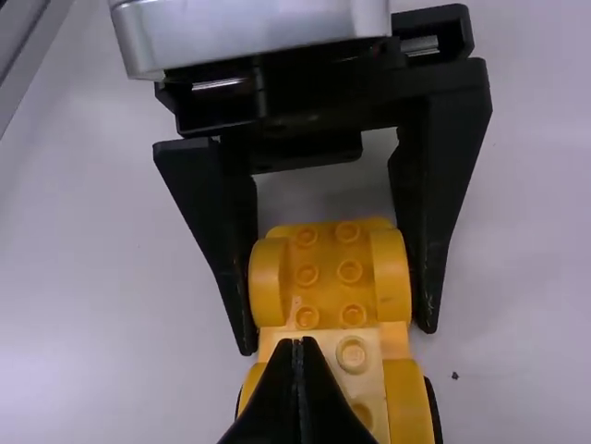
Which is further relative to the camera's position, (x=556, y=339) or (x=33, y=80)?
(x=33, y=80)

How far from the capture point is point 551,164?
0.16 m

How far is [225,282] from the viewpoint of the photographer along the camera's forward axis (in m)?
0.12

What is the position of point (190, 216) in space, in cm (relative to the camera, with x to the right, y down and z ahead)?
(-3.3, -0.3, 11.2)

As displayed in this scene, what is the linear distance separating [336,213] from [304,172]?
2.9cm

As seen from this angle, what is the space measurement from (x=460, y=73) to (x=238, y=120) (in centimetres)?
6.2

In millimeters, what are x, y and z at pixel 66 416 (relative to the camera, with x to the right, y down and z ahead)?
(-92, 76, 143)

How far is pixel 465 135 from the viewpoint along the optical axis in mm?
101

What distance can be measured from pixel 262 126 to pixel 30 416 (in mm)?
149

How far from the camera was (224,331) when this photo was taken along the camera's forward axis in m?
0.15

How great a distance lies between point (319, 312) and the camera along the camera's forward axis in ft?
0.40

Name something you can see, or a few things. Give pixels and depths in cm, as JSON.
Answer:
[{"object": "pale yellow block", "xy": [351, 348], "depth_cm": 11.3}]

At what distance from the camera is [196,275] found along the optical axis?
6.38 inches

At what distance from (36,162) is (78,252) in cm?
8.4

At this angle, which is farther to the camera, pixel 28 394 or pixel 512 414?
pixel 28 394

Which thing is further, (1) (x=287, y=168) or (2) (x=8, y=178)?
(2) (x=8, y=178)

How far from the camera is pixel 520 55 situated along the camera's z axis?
189mm

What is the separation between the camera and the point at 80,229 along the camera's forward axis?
188 millimetres
